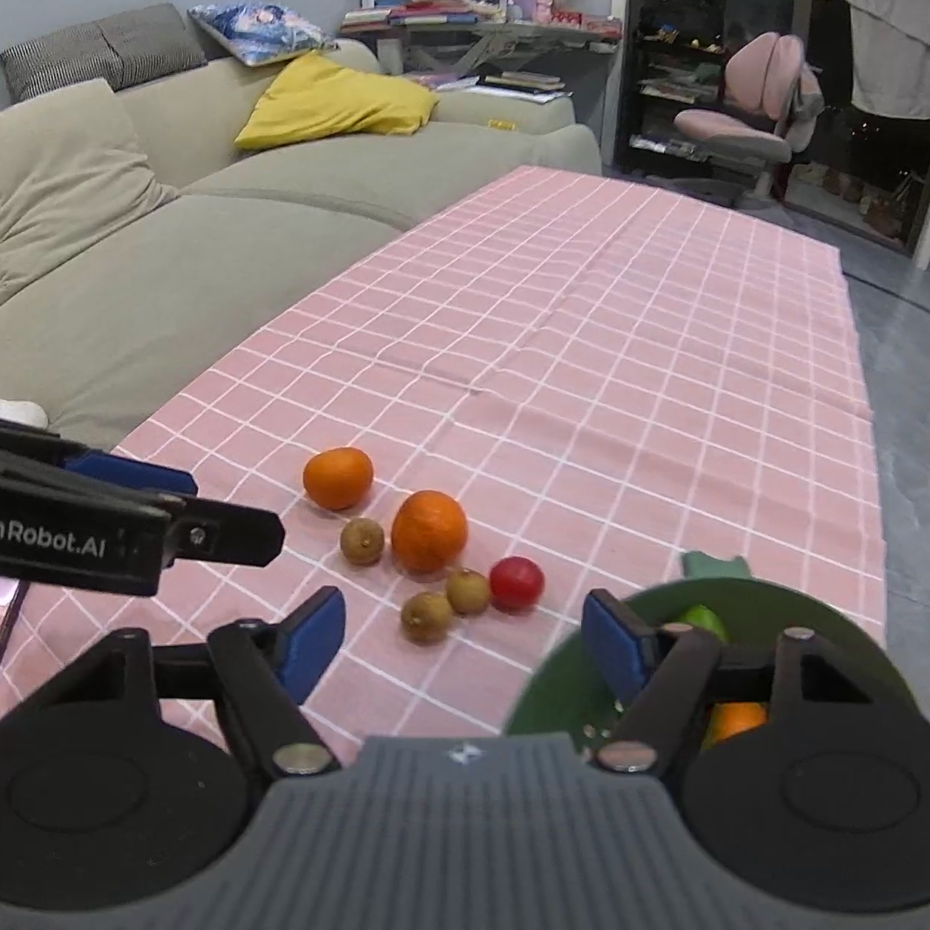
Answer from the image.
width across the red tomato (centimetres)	2.9
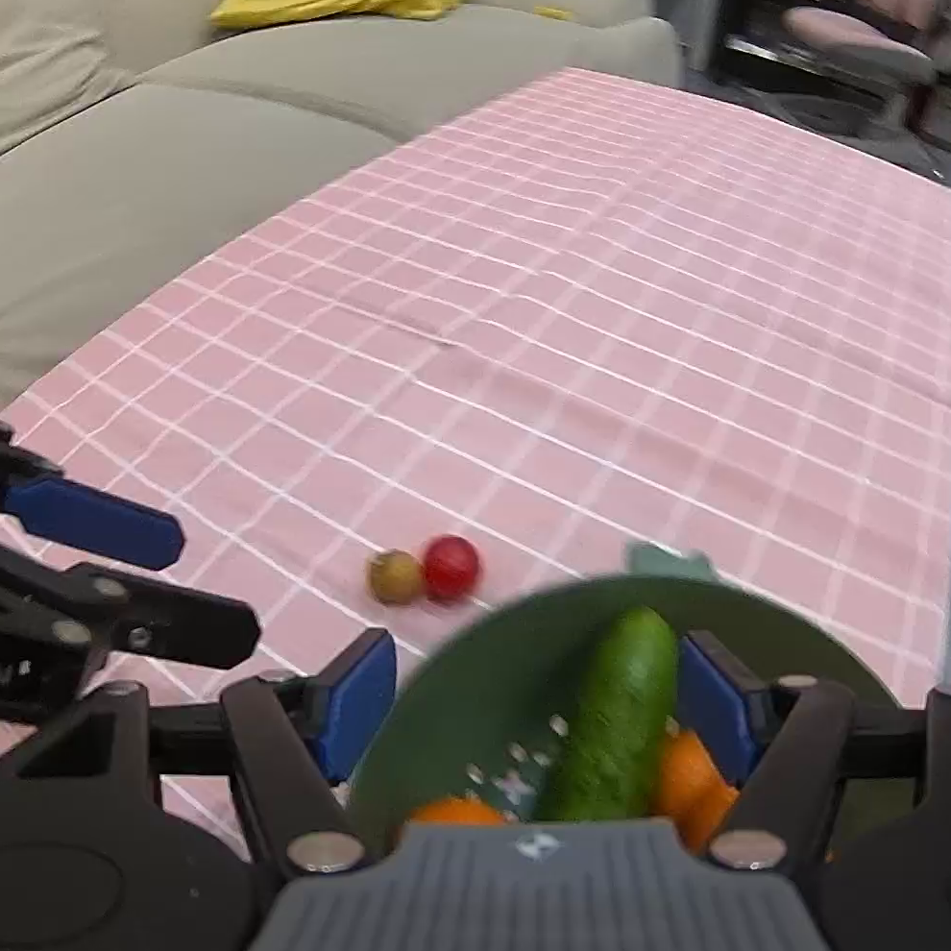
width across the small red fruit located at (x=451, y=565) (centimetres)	2.7
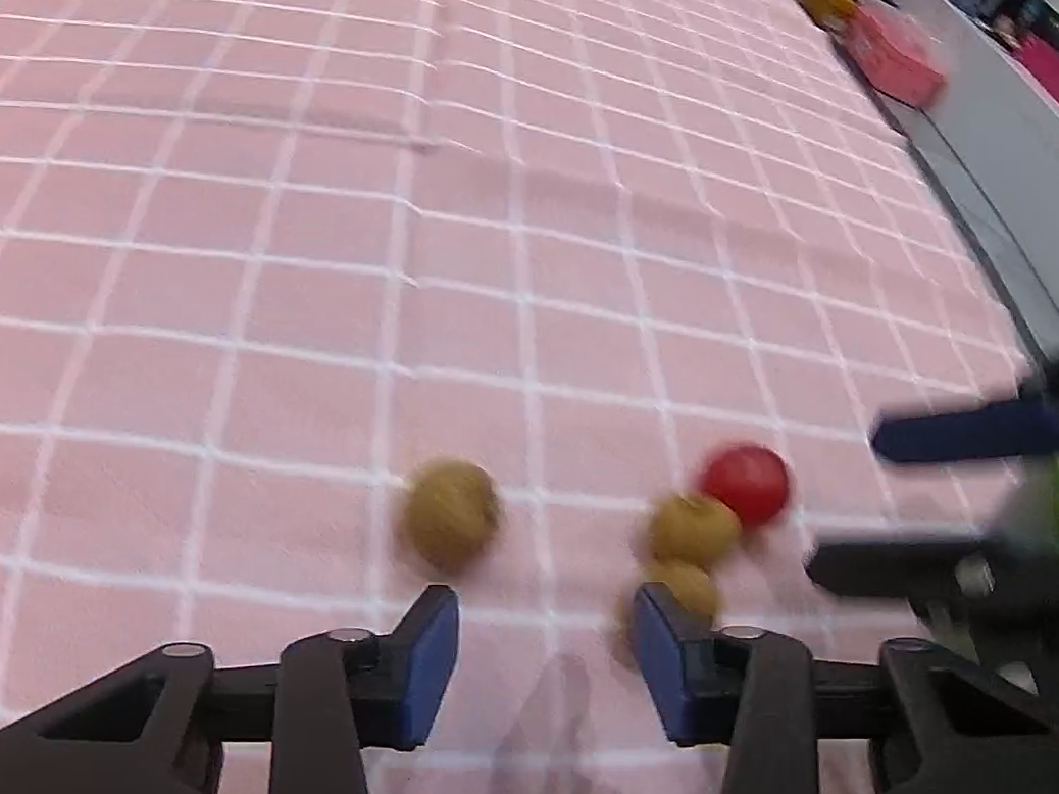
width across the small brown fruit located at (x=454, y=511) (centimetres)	2.6
